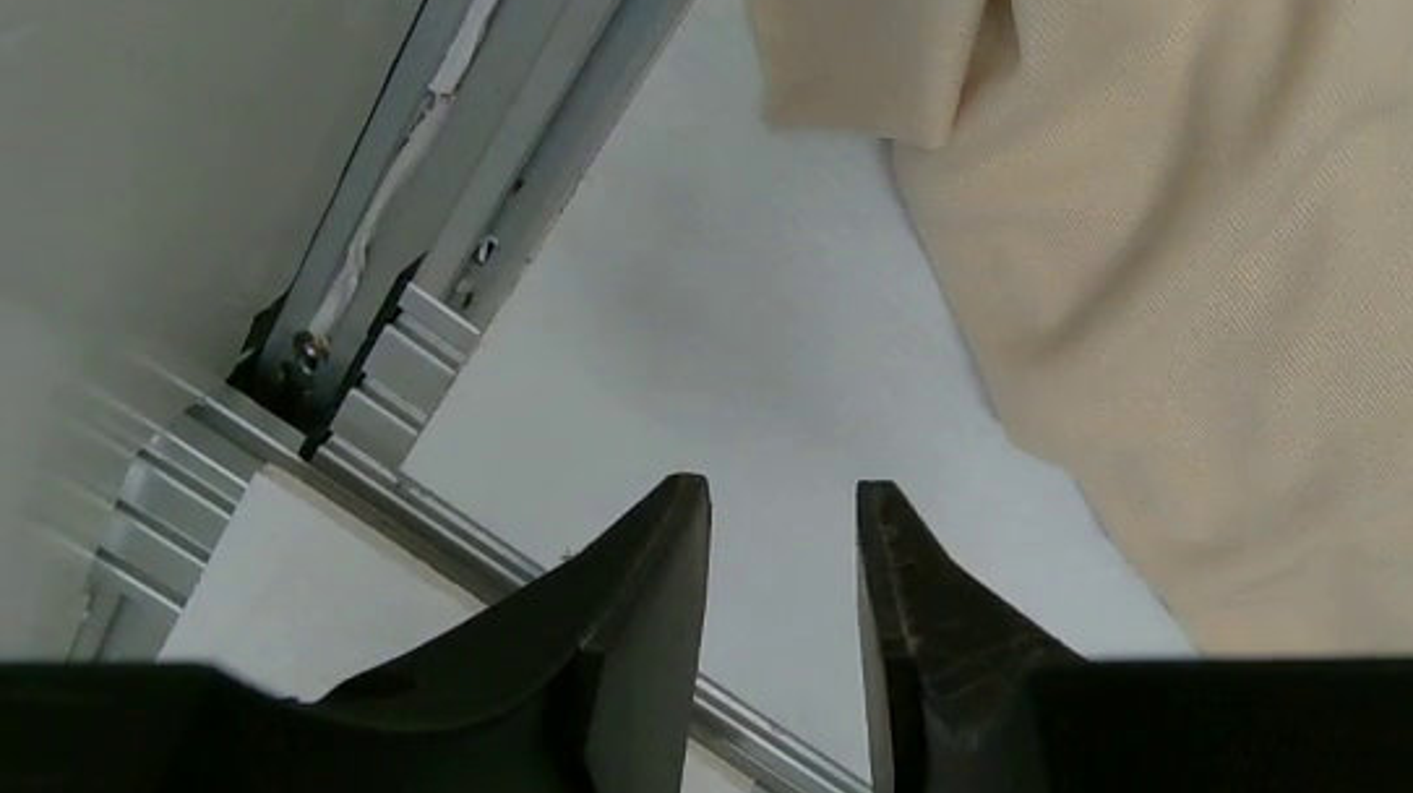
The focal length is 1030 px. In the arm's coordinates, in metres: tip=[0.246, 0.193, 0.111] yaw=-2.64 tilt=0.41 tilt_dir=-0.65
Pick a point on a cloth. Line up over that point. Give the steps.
Cloth: at (1260, 61)
Spot straight below the gripper: (874, 242)
Offset right in the picture: about 0.077 m
Offset up in the picture: about 0.045 m
Picture right, in the arm's axes = (cos(yaw), sin(yaw)) = (cos(-2.64), sin(-2.64)) = (-0.877, -0.481)
Picture up, in the arm's axes = (-sin(yaw), cos(yaw)) = (0.481, -0.877)
Move = offset right * picture right + offset up * picture up = 0.077 * (-0.877, -0.481) + 0.045 * (0.481, -0.877) = (-0.046, -0.077) m
Target = tip + move = (0.246, 0.193) + (-0.046, -0.077) = (0.200, 0.116) m
Length of the move = sqrt((-0.046)^2 + (-0.077)^2) = 0.090 m
Already lined up (within 0.02 m)? 0.090 >= 0.02, so no
